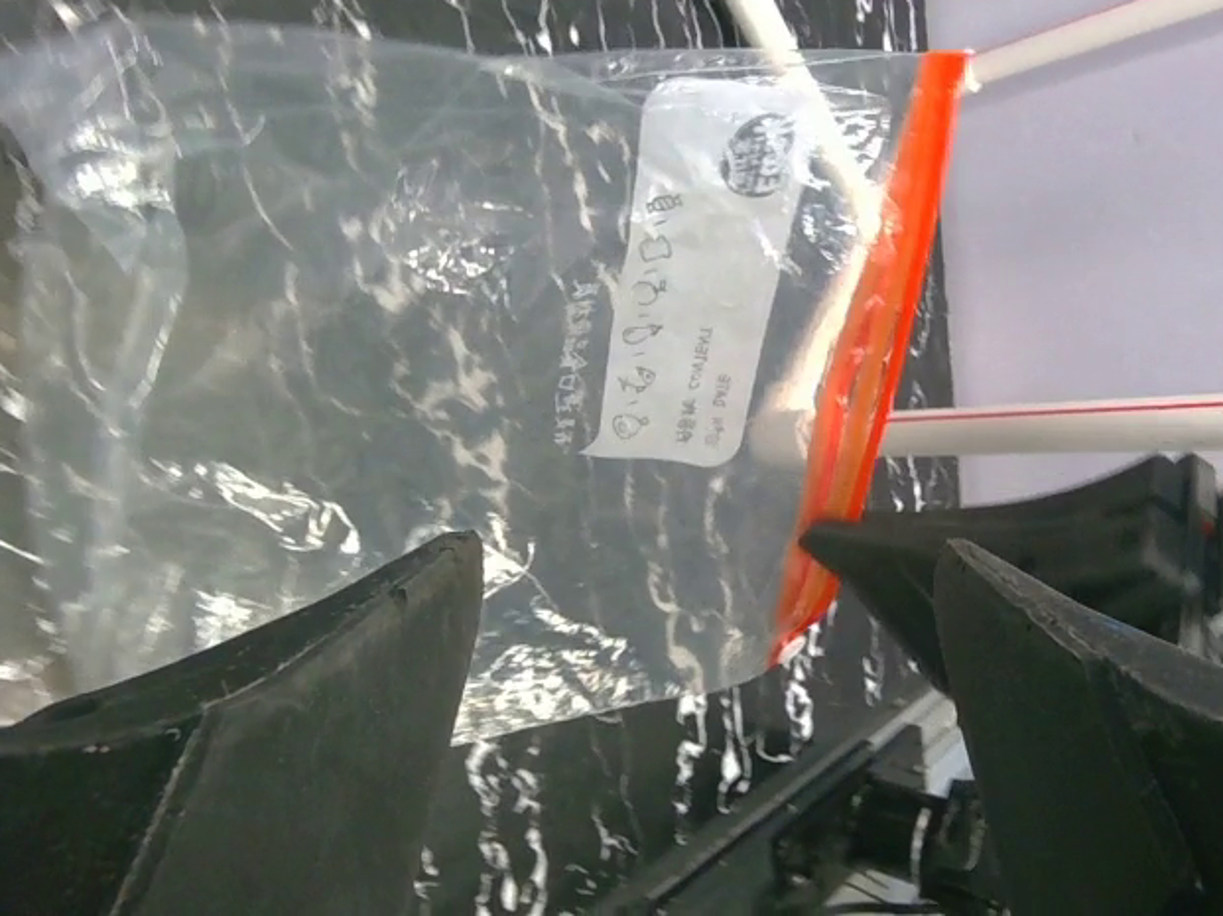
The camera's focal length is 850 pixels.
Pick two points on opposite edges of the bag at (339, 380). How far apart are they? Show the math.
Actual size ≈ 27.6 cm
Edges: (25, 366), (888, 405)
Size in pixels = sqrt((888 - 25)^2 + (405 - 366)^2) = 864 px
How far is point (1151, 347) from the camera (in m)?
0.701
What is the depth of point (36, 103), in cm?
26.3
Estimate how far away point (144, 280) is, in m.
0.286
